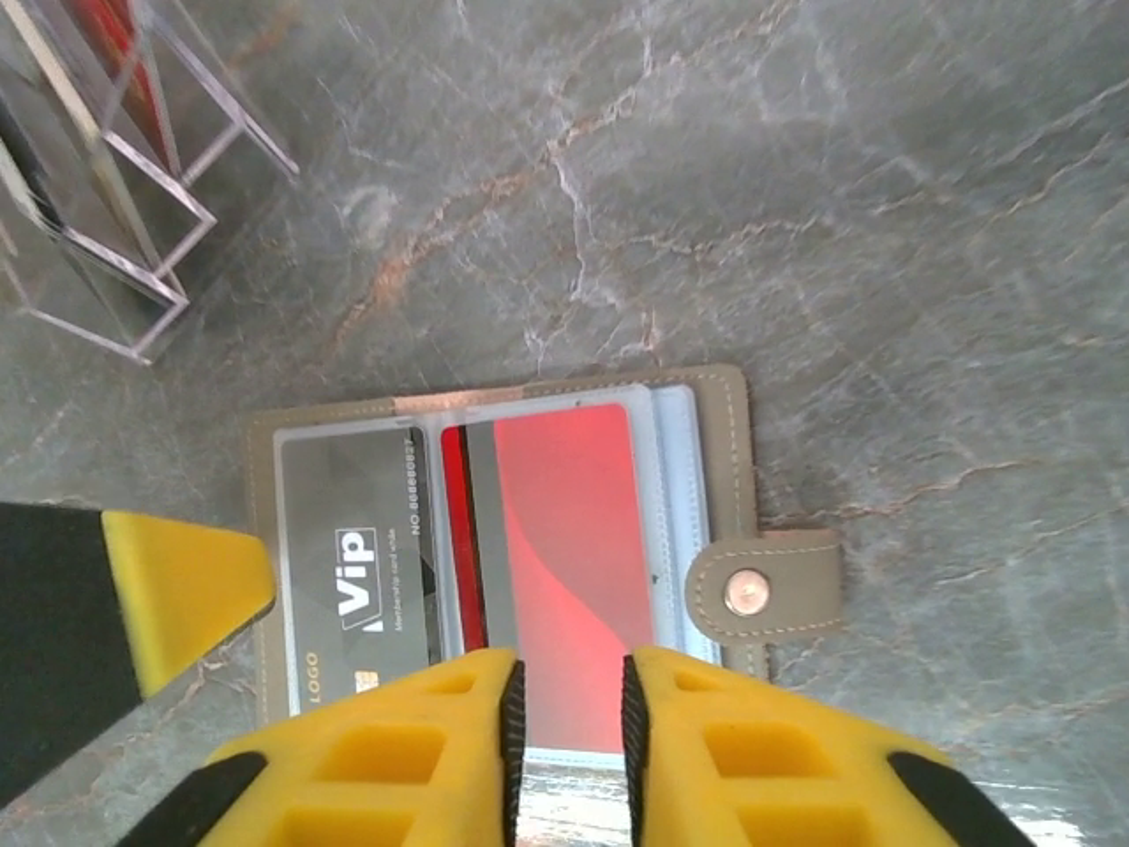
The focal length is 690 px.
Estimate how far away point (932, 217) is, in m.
0.15
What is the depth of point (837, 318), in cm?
16.1
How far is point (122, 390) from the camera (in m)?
0.26
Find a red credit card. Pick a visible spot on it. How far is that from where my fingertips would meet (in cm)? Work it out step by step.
Where the fingertips would meet: pixel (574, 677), depth: about 9.3 cm
Red credit card: pixel (554, 565), depth: about 17.6 cm
Ahead = object depth - fingertip depth = 17.6 - 9.3 = 8.3 cm
Right of the fingertips: about -0.5 cm
Down from the fingertips: about 0.3 cm
Straight-line distance = sqrt(ahead^2 + right^2 + down^2) = sqrt(8.3^2 + (-0.5)^2 + 0.3^2) = 8.3 cm
